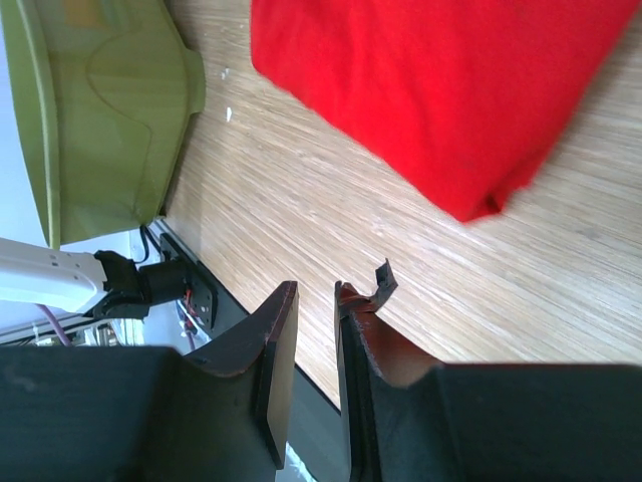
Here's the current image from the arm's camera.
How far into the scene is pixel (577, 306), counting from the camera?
The distance from the camera to pixel (577, 306) is 19.9 cm.
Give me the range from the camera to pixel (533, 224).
The distance from the camera to pixel (533, 224) is 20.8 cm.
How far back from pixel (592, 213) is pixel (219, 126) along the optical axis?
The range offset of pixel (219, 126) beyond pixel (592, 213) is 27.4 cm.
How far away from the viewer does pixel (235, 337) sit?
The depth at pixel (235, 337) is 8.8 cm.
